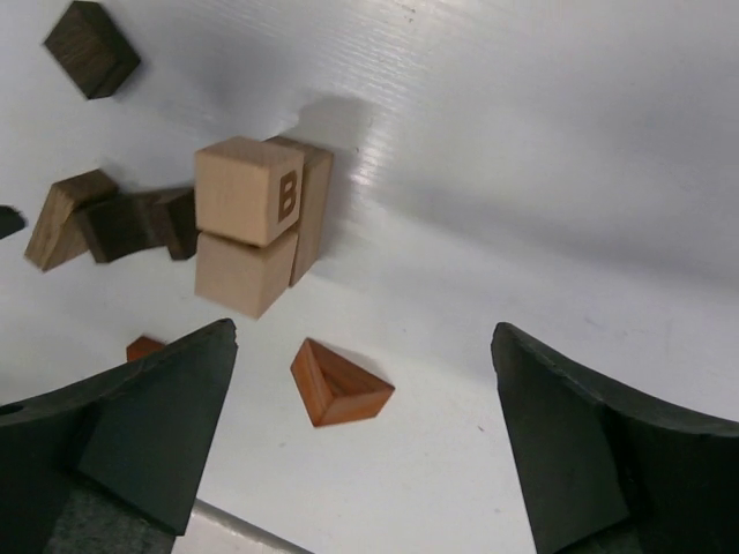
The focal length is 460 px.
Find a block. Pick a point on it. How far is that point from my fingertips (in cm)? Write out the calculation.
Where the fingertips would meet: pixel (362, 331), depth ≈ 14.9 cm
Block: pixel (247, 179), depth ≈ 15.7 cm
Forward = object depth − fingertip depth = 15.7 − 14.9 = 0.8 cm
Right of the fingertips ≈ -4.0 cm
Down from the fingertips ≈ -5.2 cm
Distance = √(forward² + right² + down²) = √(0.8² + (-4.0)² + (-5.2)²) = 6.6 cm
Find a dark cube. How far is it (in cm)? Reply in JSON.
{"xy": [90, 49], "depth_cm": 19.9}
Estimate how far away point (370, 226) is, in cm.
21.9
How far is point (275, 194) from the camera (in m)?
0.163
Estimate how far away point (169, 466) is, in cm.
10.4
